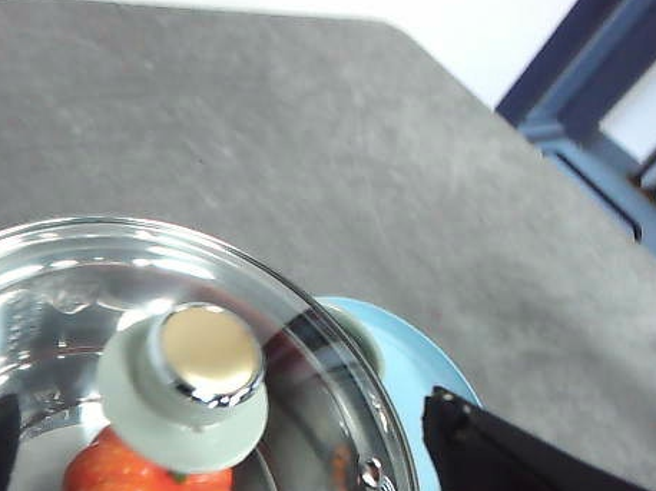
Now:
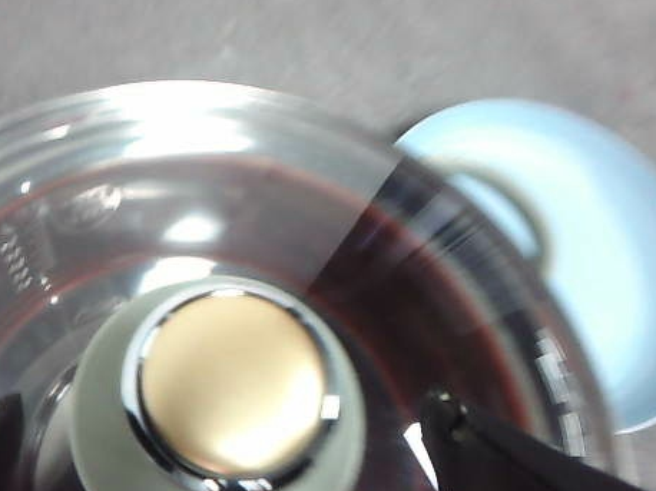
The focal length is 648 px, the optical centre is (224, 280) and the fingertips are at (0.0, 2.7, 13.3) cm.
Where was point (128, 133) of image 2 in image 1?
[126, 247]
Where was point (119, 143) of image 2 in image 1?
[120, 251]
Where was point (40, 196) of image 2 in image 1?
[58, 274]
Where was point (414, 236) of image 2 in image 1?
[311, 367]
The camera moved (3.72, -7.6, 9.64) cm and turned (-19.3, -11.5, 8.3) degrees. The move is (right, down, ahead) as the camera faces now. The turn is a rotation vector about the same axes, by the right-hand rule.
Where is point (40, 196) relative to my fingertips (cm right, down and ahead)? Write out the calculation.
Same point in image 1: (58, 274)
Lens distortion: small
Corrected for the turn = (58, 274) rotated by (19.3, 11.5, -8.3) degrees = (172, 66)
Disparity in x = 172 - 40 = 132 px
Pixels from centre = 172 - 224 = -52 px
Depth = (focal length * move right - pixels from centre * move ahead) / disparity = (648 * 3.72 - (-52) * 9.64) / 132 = (2410.56 - (-501.28)) / 132 = 2911.84 / 132 = 22.1 cm
Right of the camera = (x - centre x) * depth / focal length = (40 - 224) * 22.1 / 648 = -6.3 cm
Down from the camera = (y - centre y) * depth / focal length = (196 - 280) * 22.1 / 648 = -2.9 cm
From the fingertips = (right, down, depth) - fingertips = (-6.3, -2.9, 22.1) - (0.0, 2.7, 13.3) = (-6.3, -5.6, 8.8) cm
If I closed now, would that point be between the fingertips? no
